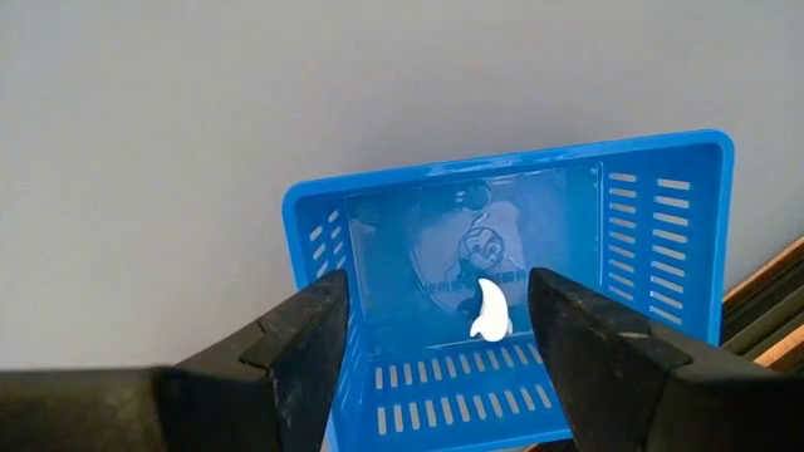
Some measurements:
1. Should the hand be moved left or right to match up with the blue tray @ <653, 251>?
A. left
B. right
B.
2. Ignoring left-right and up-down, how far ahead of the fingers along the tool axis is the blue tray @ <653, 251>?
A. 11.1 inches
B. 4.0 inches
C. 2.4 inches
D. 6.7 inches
C.
